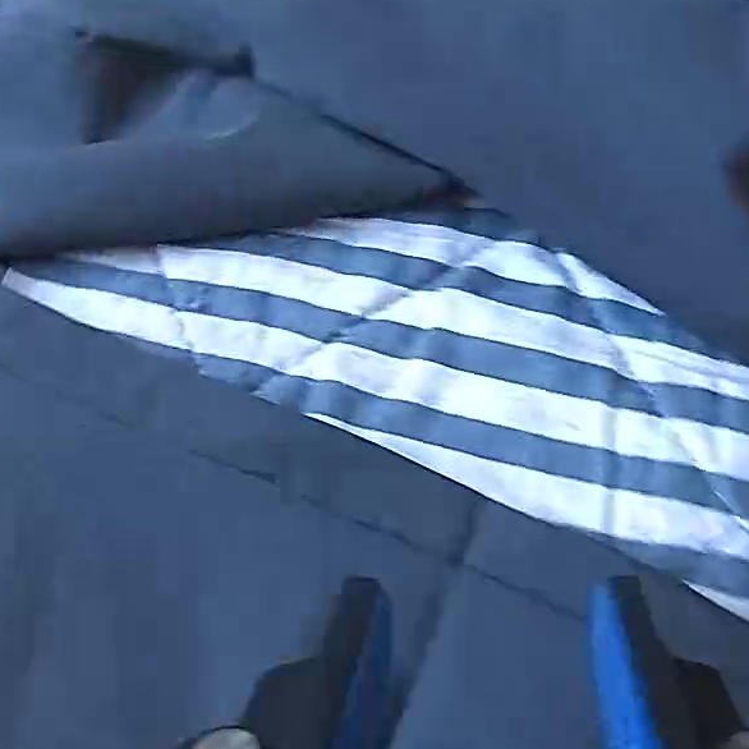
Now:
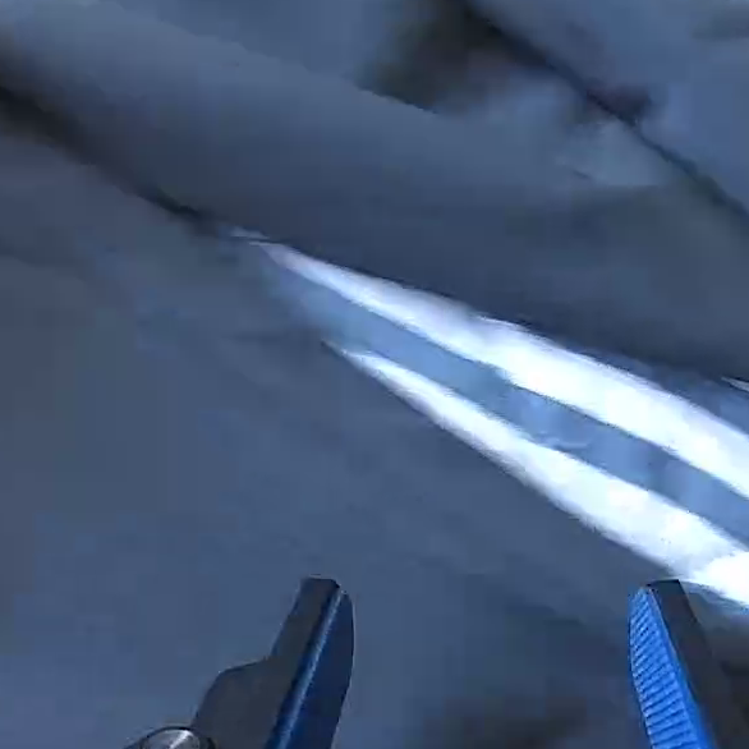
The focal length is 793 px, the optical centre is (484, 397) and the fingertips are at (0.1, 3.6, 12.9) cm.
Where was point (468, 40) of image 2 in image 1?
[137, 68]
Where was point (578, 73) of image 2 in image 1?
[205, 58]
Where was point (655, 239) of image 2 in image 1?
[262, 151]
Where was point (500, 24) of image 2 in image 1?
[150, 48]
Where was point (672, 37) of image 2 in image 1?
[241, 6]
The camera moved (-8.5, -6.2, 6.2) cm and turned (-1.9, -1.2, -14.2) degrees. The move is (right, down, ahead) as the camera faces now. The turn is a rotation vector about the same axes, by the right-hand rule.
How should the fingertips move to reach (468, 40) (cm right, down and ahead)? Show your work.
Same point in image 1: (137, 68)
Lens distortion: too large to triangulate
Estimated depth ≈ 18.5 cm
Right of the camera ≈ -0.4 cm
Down from the camera ≈ -9.0 cm
From the fingertips = (right, down, depth) - fingertips = (-0.4, -9.0, 18.5) - (0.1, 3.6, 12.9) = (-0.5, -12.6, 5.6) cm
Is that point where the fingertips would close? no
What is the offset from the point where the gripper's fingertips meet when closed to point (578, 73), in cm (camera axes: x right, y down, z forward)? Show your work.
Same point in image 1: (205, 58)
Lens distortion: too large to triangulate
Estimated depth ≈ 17.9 cm
Right of the camera ≈ 2.3 cm
Down from the camera ≈ -7.8 cm
From the fingertips = (right, down, depth) - fingertips = (2.3, -7.8, 17.9) - (0.1, 3.6, 12.9) = (2.2, -11.4, 5.0) cm
Is that point where the fingertips would close? no
